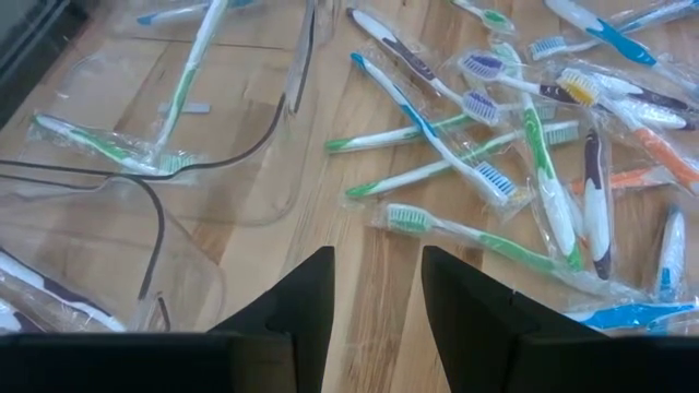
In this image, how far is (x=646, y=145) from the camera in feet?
0.822

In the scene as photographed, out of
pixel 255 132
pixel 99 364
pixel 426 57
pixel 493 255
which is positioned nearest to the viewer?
pixel 99 364

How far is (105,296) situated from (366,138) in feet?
0.699

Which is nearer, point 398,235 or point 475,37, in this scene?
point 398,235

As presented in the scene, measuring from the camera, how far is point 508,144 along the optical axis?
0.264 meters

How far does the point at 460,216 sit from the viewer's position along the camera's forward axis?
0.824ft

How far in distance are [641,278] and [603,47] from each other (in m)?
0.207

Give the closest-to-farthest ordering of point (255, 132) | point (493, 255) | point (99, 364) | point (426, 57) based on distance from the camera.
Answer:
point (99, 364) → point (493, 255) → point (255, 132) → point (426, 57)

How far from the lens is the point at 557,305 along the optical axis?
226 mm

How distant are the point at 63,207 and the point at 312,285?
0.921 ft

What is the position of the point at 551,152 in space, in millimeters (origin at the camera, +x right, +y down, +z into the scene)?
(152, -36, 268)

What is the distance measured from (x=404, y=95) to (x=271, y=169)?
0.411 feet

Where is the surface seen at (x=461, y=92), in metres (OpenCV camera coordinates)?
(0.091, -0.089, 0.293)

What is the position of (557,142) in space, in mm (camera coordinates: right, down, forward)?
(157, -44, 268)

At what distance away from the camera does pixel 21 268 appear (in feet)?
0.792

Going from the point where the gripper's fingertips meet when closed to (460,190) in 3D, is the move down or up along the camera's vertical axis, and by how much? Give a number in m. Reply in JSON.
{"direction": "up", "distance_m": 0.026}

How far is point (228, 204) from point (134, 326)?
0.326ft

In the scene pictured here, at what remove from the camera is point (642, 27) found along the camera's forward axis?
31.9cm

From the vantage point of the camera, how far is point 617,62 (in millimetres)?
303

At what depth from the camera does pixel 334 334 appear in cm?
22.3

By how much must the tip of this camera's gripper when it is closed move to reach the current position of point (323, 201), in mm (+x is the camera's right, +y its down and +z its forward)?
(-31, -18, 150)

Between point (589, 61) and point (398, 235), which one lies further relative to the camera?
point (589, 61)

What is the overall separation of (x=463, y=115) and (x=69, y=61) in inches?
13.96

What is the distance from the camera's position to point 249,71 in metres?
0.312

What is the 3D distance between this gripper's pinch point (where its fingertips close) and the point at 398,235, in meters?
0.141

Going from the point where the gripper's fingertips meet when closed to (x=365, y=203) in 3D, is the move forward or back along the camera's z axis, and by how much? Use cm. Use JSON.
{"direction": "forward", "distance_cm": 14.7}
